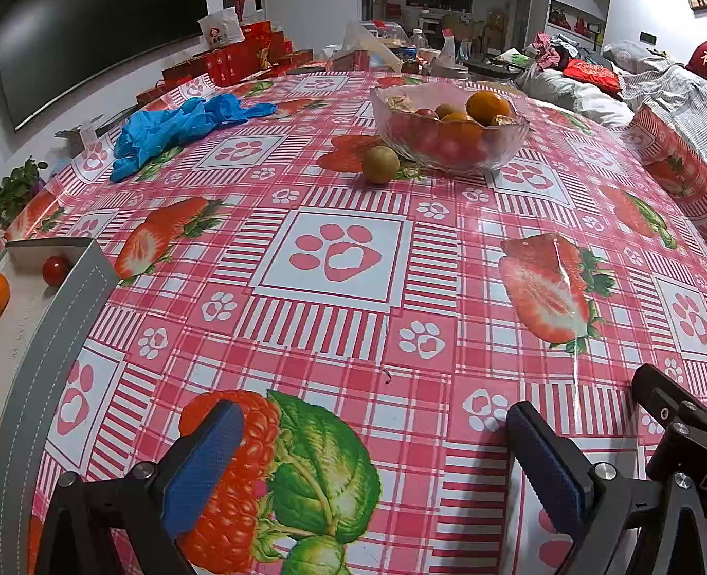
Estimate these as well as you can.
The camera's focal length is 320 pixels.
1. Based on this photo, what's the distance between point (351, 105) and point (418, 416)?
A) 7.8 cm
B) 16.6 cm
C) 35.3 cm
C) 35.3 cm
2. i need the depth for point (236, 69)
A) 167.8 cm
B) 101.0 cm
A) 167.8 cm
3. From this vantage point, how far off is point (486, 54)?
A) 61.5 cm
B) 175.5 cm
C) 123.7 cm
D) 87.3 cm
B) 175.5 cm
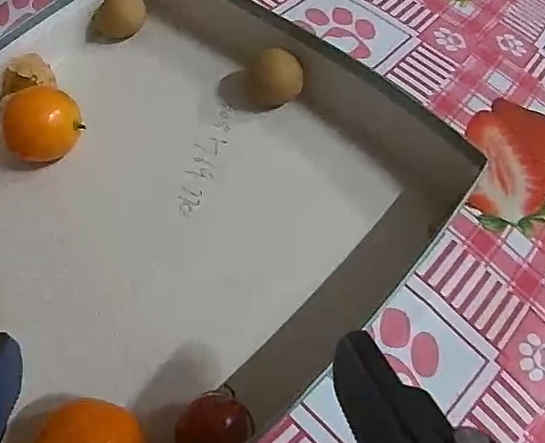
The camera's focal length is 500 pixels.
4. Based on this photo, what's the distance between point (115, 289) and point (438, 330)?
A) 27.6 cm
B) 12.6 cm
B) 12.6 cm
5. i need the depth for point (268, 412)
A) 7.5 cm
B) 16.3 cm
B) 16.3 cm
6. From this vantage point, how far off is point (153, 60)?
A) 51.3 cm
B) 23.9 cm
B) 23.9 cm
